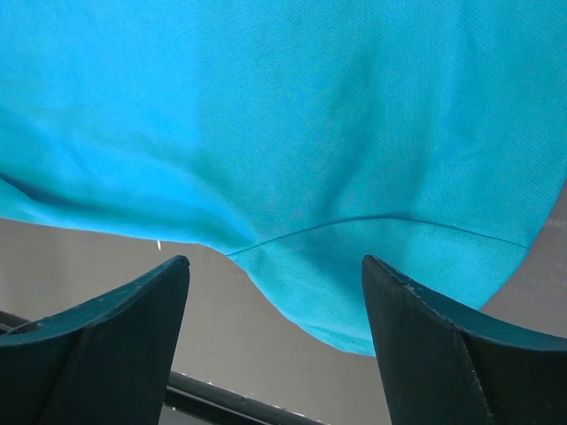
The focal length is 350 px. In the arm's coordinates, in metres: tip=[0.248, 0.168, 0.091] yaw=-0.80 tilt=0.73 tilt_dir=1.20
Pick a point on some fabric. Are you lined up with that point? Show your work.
Fabric: pixel (299, 137)
Where the gripper would land, going straight down: (314, 226)
Gap right in the image ≈ -0.013 m
Gap up in the image ≈ 0.053 m
Image right, in the arm's axes = (cos(yaw), sin(yaw)) = (cos(-0.80), sin(-0.80)) = (0.697, -0.717)
Image up, in the arm's axes = (-sin(yaw), cos(yaw)) = (0.717, 0.697)
Move = gap right * image right + gap up * image up = -0.013 * (0.697, -0.717) + 0.053 * (0.717, 0.697) = (0.029, 0.046) m
New position = tip + move = (0.248, 0.168) + (0.029, 0.046) = (0.277, 0.214) m
Distance to move = sqrt(0.029^2 + 0.046^2) = 0.054 m
Lined up (within 0.02 m)? 0.054 >= 0.02, so no
